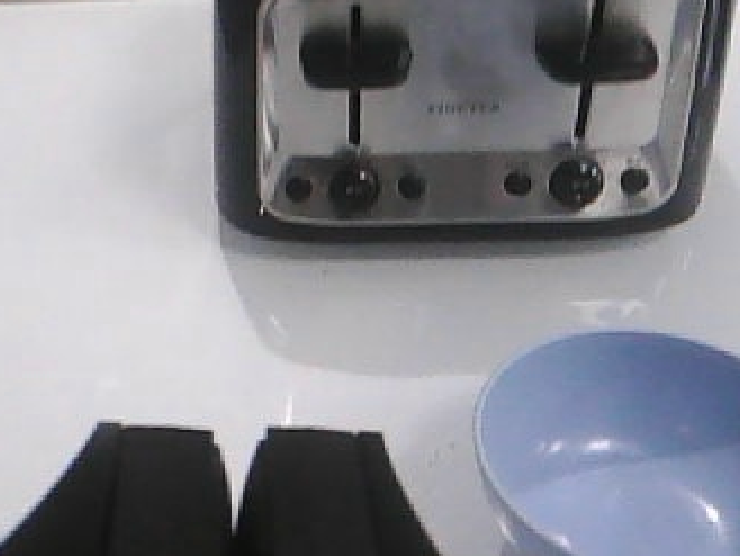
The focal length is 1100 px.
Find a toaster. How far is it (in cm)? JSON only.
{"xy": [475, 7], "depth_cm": 52.8}
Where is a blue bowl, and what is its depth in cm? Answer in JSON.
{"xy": [646, 458], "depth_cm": 47.5}
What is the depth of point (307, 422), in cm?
51.8
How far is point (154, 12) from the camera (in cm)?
88.9
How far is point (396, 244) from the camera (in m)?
0.621
